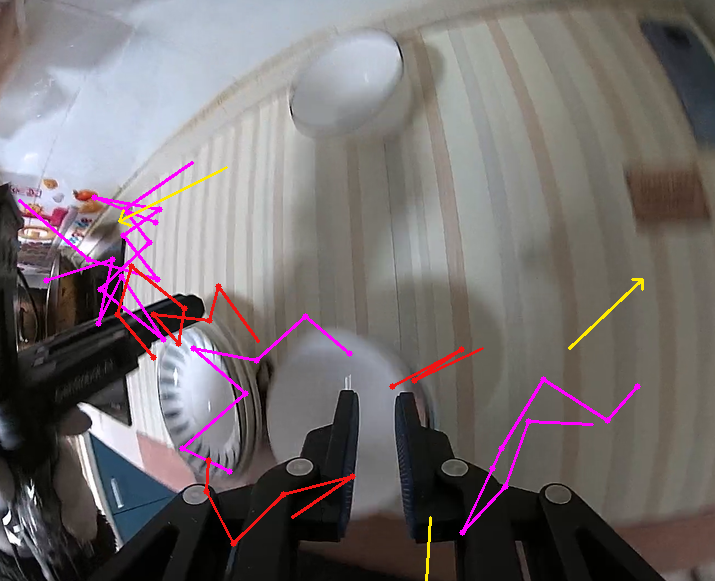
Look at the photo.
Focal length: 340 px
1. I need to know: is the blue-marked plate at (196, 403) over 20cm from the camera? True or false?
true
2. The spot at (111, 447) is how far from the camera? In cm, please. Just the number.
64.2
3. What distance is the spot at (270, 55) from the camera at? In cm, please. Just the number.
33.4
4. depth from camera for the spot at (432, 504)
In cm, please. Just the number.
6.5
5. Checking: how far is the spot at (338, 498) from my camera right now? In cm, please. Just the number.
6.8
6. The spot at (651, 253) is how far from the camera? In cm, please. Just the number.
18.3
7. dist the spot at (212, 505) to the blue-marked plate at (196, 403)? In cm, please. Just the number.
36.5
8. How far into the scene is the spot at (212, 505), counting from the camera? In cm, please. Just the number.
6.0
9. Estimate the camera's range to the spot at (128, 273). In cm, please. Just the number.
57.9
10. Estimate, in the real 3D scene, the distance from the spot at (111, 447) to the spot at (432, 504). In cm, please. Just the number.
94.2
